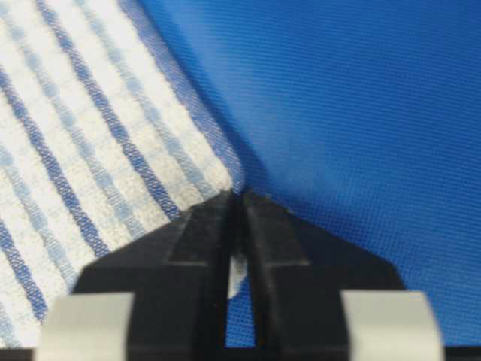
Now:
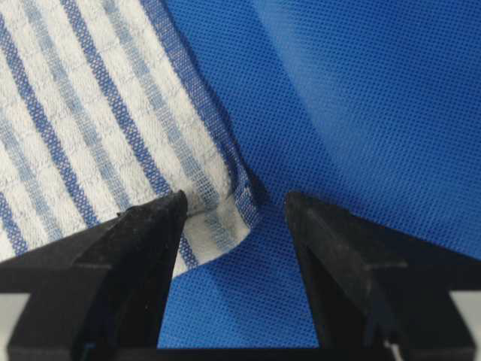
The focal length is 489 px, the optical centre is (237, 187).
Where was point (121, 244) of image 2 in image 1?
on the gripper
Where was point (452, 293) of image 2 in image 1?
on the gripper
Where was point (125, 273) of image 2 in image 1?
on the gripper
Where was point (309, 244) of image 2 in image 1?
on the gripper
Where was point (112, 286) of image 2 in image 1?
on the gripper
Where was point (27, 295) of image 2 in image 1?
on the gripper
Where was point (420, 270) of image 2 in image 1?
on the gripper
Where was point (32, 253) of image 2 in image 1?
on the gripper
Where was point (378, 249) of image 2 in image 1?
on the gripper
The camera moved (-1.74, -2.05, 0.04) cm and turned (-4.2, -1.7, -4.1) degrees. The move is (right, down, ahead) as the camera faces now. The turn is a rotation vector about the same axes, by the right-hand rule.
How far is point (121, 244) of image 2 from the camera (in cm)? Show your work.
Same point in image 1: it moves with the camera, so can't triangulate
Estimated depth ~ 10.0 cm
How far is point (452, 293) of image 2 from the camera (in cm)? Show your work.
Same point in image 1: it moves with the camera, so can't triangulate
Estimated depth ~ 7.9 cm
